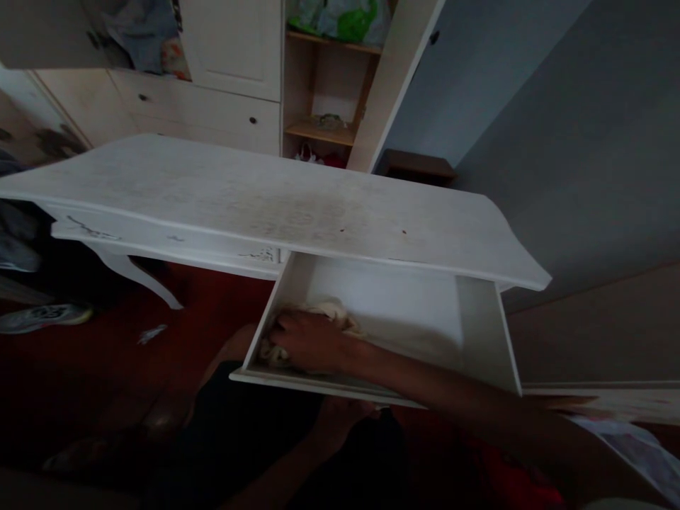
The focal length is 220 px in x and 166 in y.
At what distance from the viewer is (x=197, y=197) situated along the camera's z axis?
40.0cm

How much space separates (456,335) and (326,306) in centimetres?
27.0

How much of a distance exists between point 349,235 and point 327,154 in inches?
58.45

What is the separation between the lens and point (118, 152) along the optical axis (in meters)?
0.47

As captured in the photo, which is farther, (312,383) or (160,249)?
(160,249)

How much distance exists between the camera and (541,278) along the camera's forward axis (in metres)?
0.42

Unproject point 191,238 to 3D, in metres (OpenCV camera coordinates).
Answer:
(-0.282, -0.043, 0.397)

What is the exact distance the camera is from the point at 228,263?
0.47 meters

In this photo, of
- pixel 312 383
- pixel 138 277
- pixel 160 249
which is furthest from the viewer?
pixel 138 277

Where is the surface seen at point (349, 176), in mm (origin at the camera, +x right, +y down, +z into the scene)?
(22, -272, 578)

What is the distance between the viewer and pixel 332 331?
0.30 meters

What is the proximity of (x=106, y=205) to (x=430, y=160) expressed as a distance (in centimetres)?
196.3

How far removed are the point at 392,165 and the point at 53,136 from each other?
232.6 centimetres

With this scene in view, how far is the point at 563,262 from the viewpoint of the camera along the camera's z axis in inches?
31.60

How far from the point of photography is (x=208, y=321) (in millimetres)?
912

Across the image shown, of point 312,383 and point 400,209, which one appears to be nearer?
point 312,383

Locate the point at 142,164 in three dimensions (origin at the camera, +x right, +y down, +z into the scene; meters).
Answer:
(-0.421, -0.256, 0.440)

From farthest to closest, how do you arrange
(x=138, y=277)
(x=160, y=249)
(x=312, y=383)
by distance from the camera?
(x=138, y=277) > (x=160, y=249) > (x=312, y=383)

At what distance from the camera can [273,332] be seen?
325mm

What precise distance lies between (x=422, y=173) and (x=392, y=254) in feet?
5.01

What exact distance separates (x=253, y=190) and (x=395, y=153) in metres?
1.64

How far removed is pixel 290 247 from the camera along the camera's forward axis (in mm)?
358
